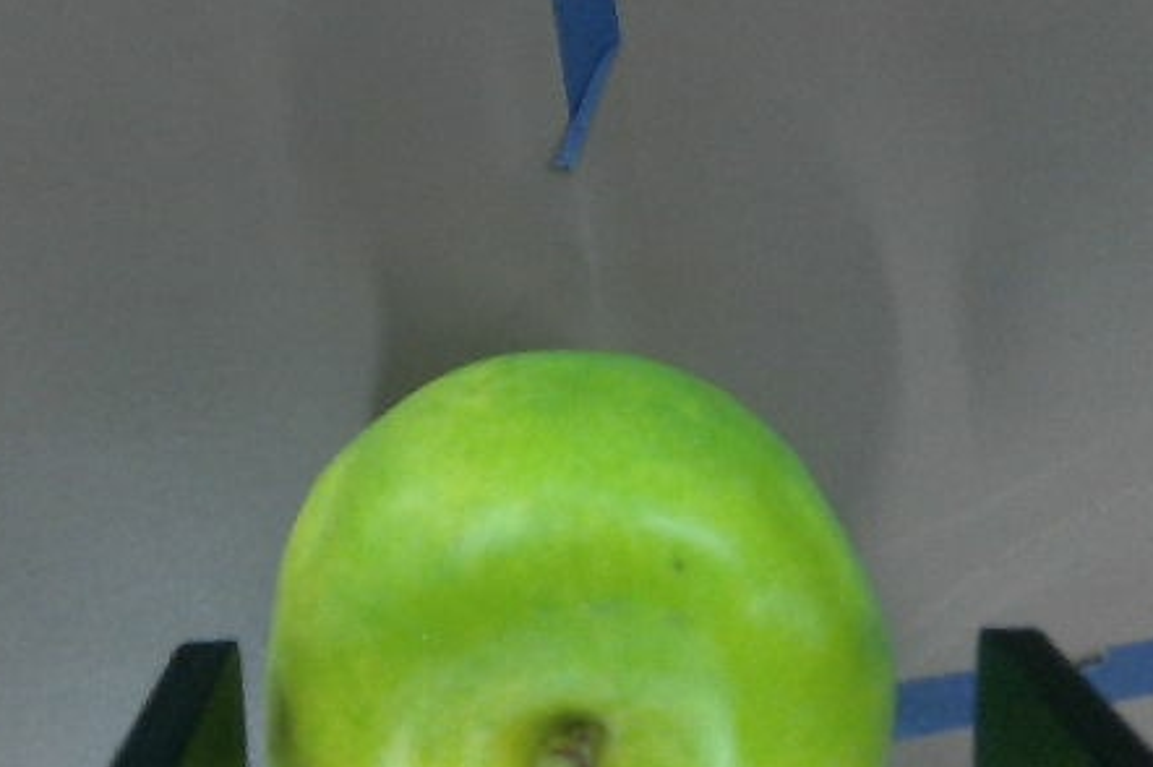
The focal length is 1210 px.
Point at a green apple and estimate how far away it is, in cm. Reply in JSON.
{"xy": [588, 616], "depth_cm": 13.8}
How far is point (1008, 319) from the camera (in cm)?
19.5
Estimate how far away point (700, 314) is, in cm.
19.4
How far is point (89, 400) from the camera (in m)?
0.194
